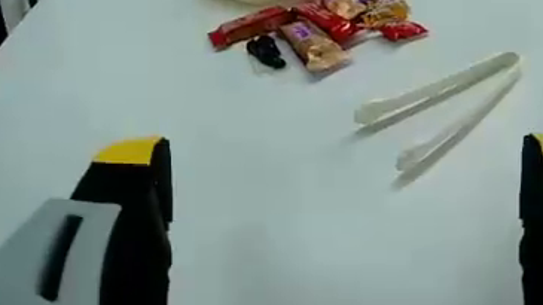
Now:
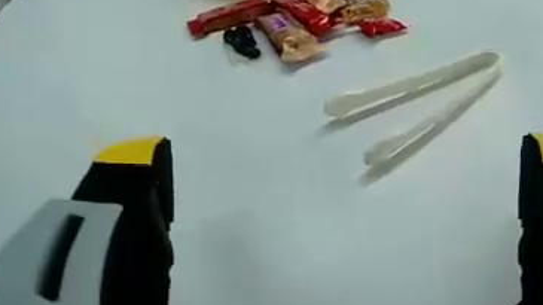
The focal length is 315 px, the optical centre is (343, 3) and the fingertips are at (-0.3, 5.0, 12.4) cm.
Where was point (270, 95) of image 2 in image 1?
[294, 105]
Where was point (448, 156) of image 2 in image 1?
[473, 159]
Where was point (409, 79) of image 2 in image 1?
[432, 84]
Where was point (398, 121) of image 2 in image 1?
[423, 127]
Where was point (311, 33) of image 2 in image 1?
[334, 41]
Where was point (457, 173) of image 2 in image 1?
[481, 175]
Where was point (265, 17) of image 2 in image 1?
[287, 26]
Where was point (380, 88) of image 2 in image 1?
[404, 94]
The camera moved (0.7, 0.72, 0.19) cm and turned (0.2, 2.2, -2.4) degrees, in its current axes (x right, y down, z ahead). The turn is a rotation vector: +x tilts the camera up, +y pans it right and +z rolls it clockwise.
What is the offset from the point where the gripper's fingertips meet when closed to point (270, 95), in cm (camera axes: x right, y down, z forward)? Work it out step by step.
Same point in image 1: (294, 105)
Lens distortion: too large to triangulate
Depth by eye: about 20.8 cm
Right of the camera: about -5.1 cm
Down from the camera: about 6.4 cm
Offset = (right, down, depth) - fingertips = (-5.1, 6.4, 20.8) - (-0.3, 5.0, 12.4) = (-4.8, 1.4, 8.4) cm
Between the fingers? no
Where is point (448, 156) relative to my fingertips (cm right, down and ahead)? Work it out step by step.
Same point in image 1: (473, 159)
Lens distortion: too large to triangulate
Depth by eye: about 15.6 cm
Right of the camera: about 6.0 cm
Down from the camera: about 8.7 cm
Offset = (right, down, depth) - fingertips = (6.0, 8.7, 15.6) - (-0.3, 5.0, 12.4) = (6.3, 3.7, 3.2) cm
Between the fingers? no
